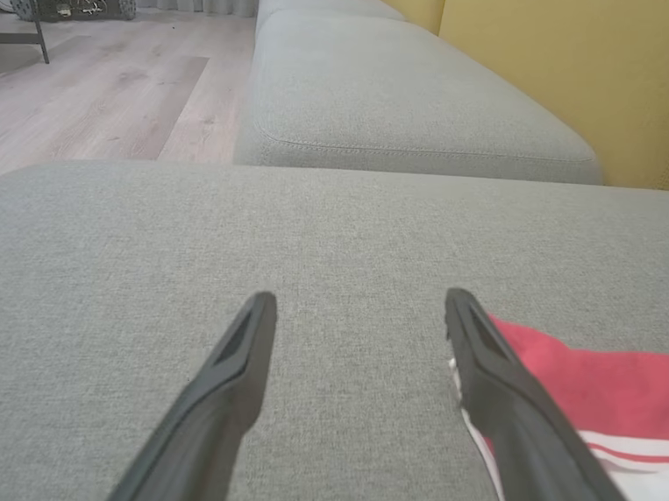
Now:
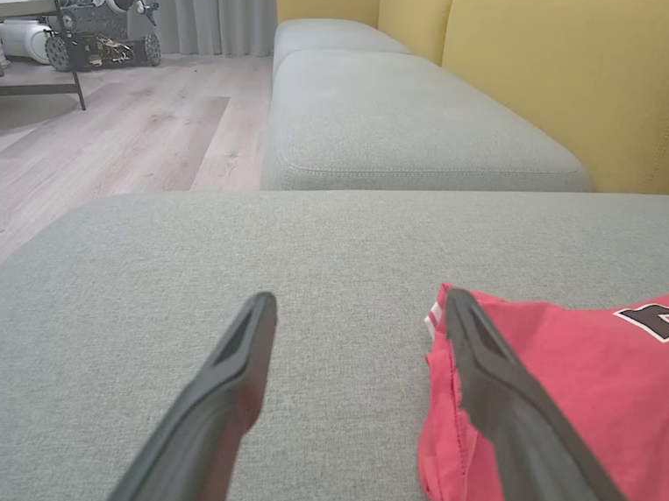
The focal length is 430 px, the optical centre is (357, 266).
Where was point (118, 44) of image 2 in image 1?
out of view
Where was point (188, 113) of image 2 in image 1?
[162, 73]
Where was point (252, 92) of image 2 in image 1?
[234, 54]
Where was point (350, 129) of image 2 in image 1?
[339, 97]
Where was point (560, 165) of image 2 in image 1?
[573, 153]
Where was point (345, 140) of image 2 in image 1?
[334, 110]
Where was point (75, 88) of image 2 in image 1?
[38, 39]
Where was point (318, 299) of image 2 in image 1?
[294, 321]
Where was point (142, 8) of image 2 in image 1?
out of view
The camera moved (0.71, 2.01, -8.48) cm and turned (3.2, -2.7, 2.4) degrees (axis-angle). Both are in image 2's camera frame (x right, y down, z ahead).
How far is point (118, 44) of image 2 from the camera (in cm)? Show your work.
In image 1: out of view, so can't triangulate
Depth by eye ≈ 280.4 cm
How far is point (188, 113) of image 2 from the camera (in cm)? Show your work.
In image 1: (162, 73)
Lens distortion: small
Without the rotation = (162, 73) rotated by (-3.2, 2.7, -2.4) degrees = (183, 112)
Disparity in x = 183 - 188 = -5 px, too small to triangulate
Depth by eye ≈ 200.9 cm
